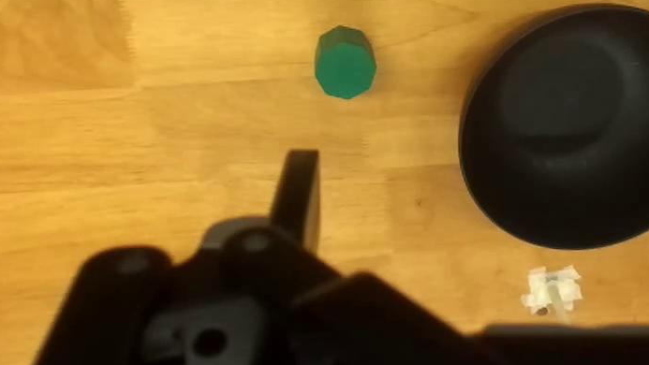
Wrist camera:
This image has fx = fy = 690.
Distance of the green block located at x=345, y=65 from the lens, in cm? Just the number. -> 43.2
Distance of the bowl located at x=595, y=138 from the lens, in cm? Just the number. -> 50.2
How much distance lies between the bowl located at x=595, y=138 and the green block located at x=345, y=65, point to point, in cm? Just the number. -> 19.9
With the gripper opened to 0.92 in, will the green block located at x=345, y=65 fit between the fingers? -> No.
